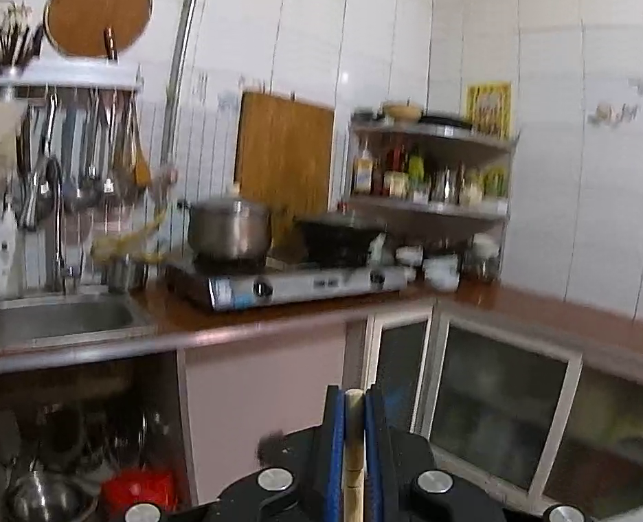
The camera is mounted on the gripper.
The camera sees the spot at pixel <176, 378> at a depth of 0.90 metres.
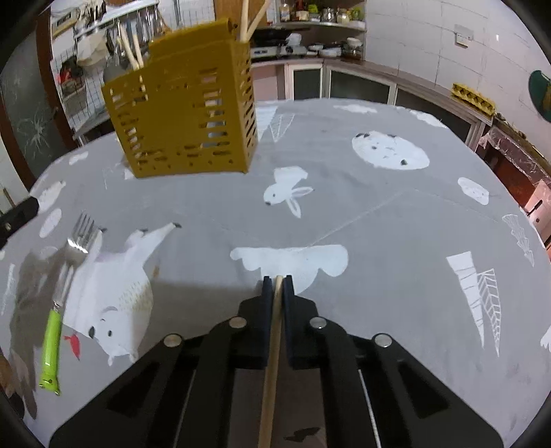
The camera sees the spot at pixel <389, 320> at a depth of 0.11 metres.
